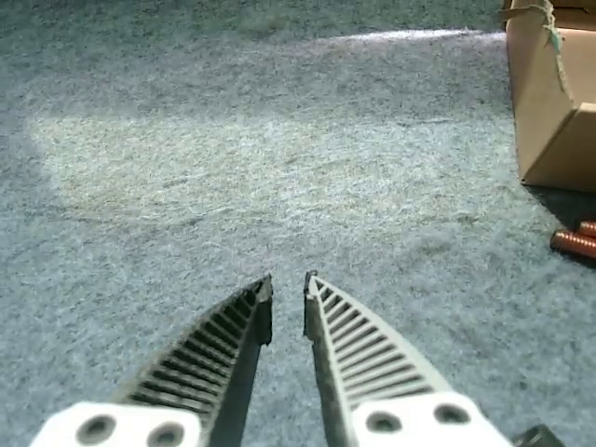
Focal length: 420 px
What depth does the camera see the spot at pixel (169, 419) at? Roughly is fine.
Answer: Depth: 3 in.
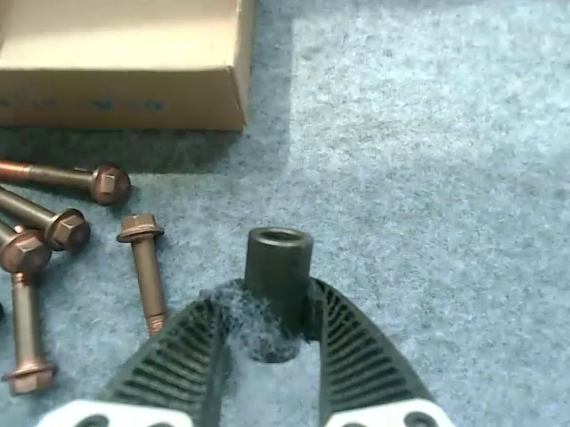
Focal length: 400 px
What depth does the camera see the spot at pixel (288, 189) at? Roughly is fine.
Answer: Depth: 8 in.
